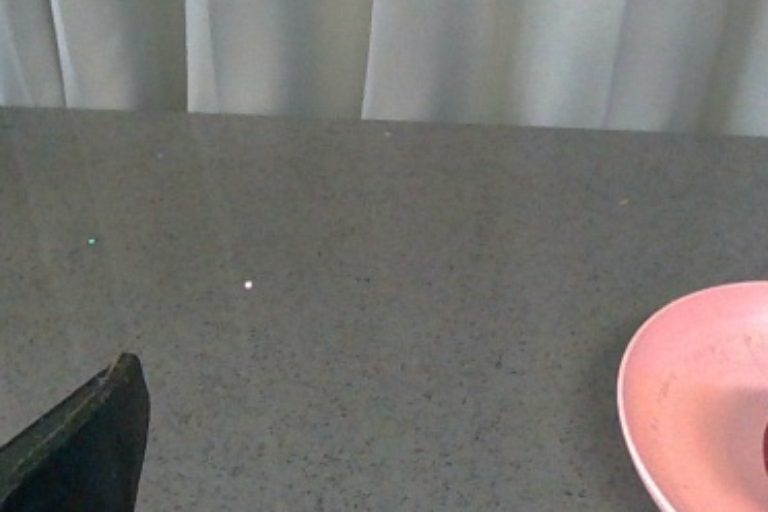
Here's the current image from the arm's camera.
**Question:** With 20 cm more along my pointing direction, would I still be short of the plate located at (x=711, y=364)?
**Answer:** yes

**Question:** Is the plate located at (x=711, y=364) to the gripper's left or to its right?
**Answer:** I'm going with right.

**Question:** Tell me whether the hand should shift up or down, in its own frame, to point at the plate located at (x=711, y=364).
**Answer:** Shift down.

